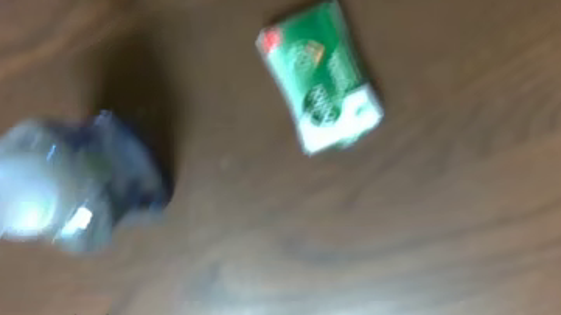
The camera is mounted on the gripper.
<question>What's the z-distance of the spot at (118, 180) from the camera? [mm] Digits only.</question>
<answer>331</answer>
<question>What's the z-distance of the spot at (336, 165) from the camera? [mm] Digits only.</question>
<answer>369</answer>
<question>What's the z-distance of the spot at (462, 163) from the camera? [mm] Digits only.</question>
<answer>353</answer>
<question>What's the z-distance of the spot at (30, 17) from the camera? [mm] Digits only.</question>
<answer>396</answer>
